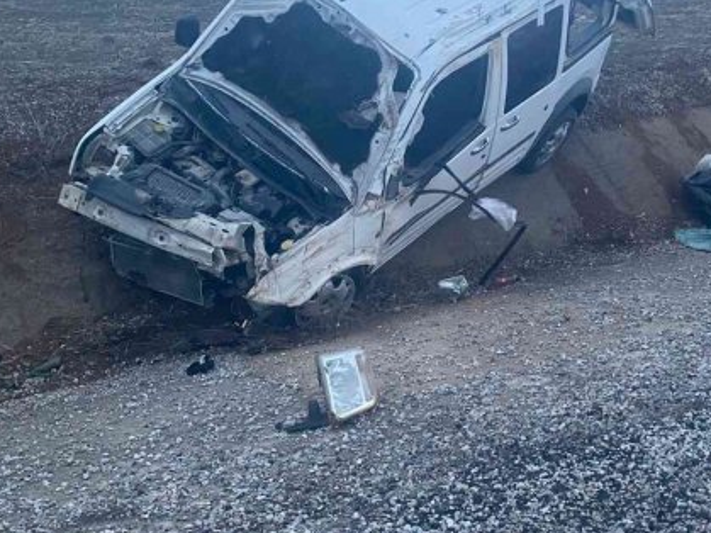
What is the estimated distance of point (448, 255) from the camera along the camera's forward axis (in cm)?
892

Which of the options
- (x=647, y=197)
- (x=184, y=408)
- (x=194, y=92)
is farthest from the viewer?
(x=647, y=197)

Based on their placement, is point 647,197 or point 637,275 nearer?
point 637,275

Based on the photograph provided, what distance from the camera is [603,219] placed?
9.87 metres

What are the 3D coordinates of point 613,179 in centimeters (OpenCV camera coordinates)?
(302, -102, 1032)

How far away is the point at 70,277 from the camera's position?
7.87m

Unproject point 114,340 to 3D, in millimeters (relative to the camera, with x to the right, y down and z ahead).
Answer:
(-1950, 586, 7518)

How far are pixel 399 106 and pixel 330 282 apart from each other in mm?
1487

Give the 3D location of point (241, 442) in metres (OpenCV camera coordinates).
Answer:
(-0.70, 1.08, 5.76)

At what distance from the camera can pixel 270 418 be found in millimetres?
6017

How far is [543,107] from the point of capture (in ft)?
28.1

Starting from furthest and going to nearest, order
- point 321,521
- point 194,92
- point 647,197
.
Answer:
1. point 647,197
2. point 194,92
3. point 321,521

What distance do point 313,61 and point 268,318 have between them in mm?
2111

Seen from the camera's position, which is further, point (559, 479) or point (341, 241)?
point (341, 241)

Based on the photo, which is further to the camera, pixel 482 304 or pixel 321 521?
pixel 482 304

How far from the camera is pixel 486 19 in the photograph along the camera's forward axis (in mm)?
7310

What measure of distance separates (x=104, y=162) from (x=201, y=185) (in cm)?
87

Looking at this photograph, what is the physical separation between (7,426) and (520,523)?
3481 millimetres

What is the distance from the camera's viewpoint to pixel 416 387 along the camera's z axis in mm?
6198

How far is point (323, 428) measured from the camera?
5842 millimetres

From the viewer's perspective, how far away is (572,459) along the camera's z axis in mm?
5387

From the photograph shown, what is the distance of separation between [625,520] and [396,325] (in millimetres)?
2885

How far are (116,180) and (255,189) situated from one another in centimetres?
103
